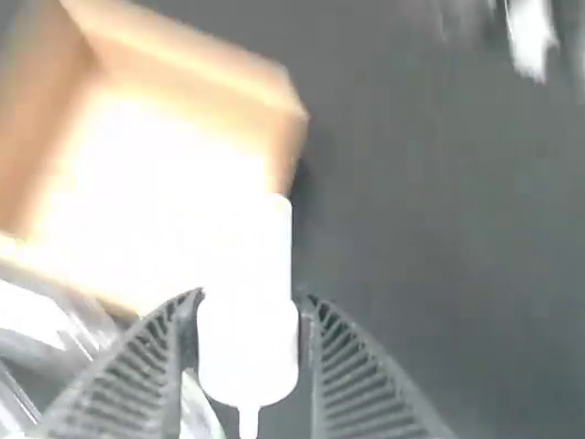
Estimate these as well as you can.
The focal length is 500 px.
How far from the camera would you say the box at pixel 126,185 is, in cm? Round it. 32 cm
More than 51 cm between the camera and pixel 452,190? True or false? false
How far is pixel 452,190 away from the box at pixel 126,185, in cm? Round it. 22 cm
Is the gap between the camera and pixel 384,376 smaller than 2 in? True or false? false
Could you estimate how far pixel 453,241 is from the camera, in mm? 342 mm
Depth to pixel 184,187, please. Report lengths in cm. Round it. 33 cm
